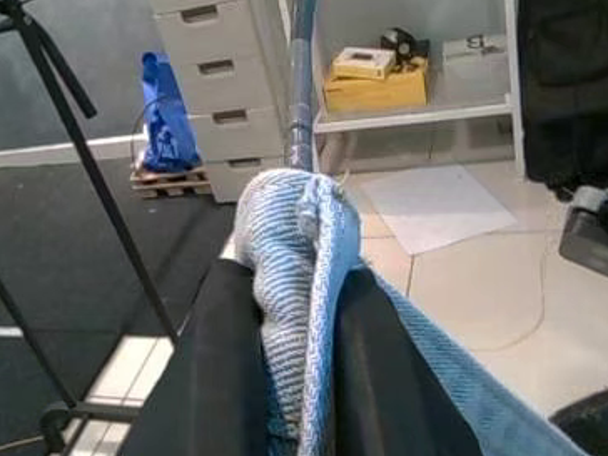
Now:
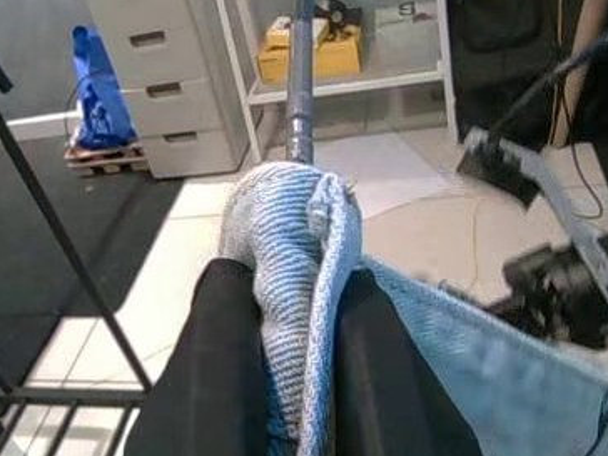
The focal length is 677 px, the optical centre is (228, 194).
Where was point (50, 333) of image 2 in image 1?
[112, 350]
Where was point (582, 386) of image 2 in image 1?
moved
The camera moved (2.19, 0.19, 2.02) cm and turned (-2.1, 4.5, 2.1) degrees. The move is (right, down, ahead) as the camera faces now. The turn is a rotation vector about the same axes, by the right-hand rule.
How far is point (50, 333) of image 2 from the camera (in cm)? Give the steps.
Match in image 1: (112, 350)
Lens distortion: small
With the camera's turn undone = (112, 350) rotated by (2.1, -4.5, -2.1) degrees = (63, 332)
Shift in x = 63 − 50 = 13 px
Pixels from centre = 63 − 228 = -165 px
Depth = (focal length × move right − pixels from centre × move ahead) / shift = (677 × 2.19 − (-165) × 2.02) / 13 = (1482.63 − (-333.3)) / 13 = 1815.93 / 13 = 139.7 cm
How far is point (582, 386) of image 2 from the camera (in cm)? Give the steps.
Match in image 1: it moved, so can't triangulate
Depth by eye ≈ 17.5 cm
